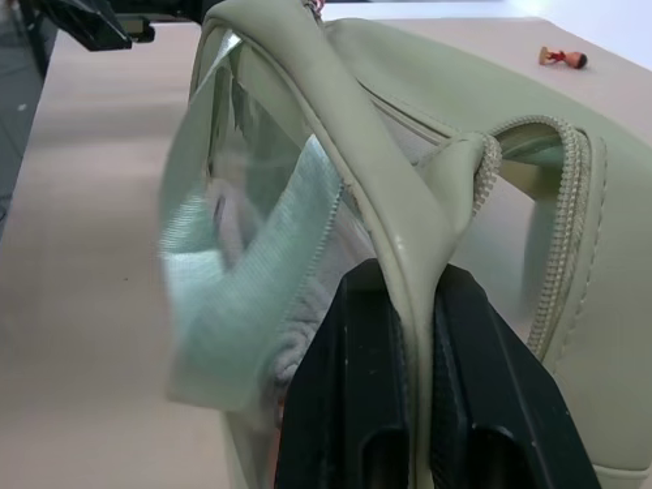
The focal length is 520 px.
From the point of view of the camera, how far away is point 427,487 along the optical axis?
74 mm

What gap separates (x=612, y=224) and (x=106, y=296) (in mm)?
280

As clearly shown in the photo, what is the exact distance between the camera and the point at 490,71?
0.428ft

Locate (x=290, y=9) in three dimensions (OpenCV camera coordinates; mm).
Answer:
(-9, -60, 129)

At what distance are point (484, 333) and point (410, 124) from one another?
0.218 ft

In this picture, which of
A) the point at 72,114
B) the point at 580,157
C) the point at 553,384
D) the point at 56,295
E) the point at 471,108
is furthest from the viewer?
the point at 72,114

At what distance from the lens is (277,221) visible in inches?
4.49

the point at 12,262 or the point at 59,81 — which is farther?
the point at 59,81

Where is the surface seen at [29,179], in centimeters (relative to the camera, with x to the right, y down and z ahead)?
(-22.1, -4.9, 39.1)

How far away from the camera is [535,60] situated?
0.70 metres

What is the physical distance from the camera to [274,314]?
12.3 cm

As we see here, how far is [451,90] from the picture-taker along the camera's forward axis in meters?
0.13

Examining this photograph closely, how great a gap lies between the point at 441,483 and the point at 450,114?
8.2 cm

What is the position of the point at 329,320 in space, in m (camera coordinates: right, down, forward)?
(0.001, 0.010, 0.072)

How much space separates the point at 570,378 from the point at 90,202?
354 millimetres

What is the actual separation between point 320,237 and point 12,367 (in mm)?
232

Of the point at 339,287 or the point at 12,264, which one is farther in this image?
the point at 12,264

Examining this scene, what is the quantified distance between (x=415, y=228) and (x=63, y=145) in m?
0.43

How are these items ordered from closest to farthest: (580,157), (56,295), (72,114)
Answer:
(580,157) < (56,295) < (72,114)

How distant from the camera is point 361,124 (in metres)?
0.10

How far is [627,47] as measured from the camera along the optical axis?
69.5cm

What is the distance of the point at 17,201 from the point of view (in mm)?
370

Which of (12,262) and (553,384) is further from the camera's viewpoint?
(12,262)
